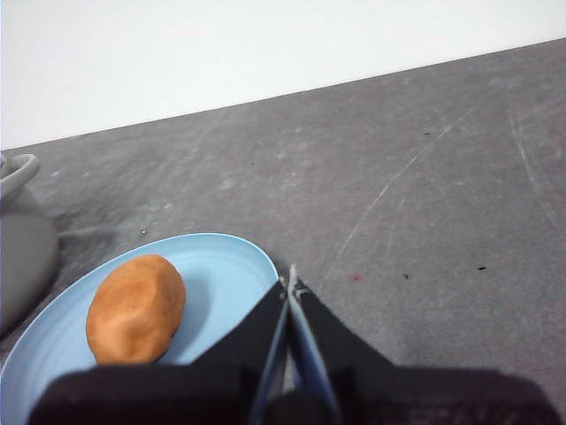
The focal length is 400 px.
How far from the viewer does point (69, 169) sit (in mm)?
681

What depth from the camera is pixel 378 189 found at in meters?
0.406

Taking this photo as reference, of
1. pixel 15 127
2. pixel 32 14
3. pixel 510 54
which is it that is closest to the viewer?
pixel 510 54

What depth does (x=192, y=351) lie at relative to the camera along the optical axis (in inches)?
11.10

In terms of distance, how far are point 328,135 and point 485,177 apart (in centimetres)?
22.9

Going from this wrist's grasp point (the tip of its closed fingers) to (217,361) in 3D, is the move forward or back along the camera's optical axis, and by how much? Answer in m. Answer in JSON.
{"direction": "back", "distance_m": 0.055}

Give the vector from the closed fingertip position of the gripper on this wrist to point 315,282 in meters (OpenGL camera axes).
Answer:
(0.020, -0.031, -0.181)

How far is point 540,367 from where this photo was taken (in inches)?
8.62

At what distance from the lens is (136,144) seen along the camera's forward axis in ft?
2.340

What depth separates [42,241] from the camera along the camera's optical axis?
365mm

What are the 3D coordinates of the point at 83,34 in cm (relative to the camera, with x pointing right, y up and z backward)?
(-38.8, 33.1, -75.3)

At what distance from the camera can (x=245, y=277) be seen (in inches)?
12.94

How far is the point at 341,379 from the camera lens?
0.065 m

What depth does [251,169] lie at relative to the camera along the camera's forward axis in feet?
1.697

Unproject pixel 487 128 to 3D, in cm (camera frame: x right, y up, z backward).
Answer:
(22.5, 9.4, -45.6)

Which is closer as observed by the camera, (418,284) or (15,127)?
(418,284)

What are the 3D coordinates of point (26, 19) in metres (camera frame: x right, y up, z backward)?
(-0.494, 0.360, -0.746)

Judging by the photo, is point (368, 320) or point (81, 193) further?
point (81, 193)

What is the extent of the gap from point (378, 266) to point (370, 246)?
0.025 metres

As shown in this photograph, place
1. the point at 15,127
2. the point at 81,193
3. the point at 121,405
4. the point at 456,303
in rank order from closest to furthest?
the point at 121,405
the point at 456,303
the point at 81,193
the point at 15,127

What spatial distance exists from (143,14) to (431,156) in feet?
1.920

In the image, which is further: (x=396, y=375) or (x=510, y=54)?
(x=510, y=54)

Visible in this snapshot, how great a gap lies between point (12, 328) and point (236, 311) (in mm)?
207

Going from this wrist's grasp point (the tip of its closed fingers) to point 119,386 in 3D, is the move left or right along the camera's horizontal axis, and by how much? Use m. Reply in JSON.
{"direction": "left", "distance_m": 0.022}

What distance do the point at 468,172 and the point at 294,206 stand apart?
175mm

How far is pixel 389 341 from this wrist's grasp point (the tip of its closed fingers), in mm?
148

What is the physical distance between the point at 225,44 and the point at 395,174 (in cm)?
46.9
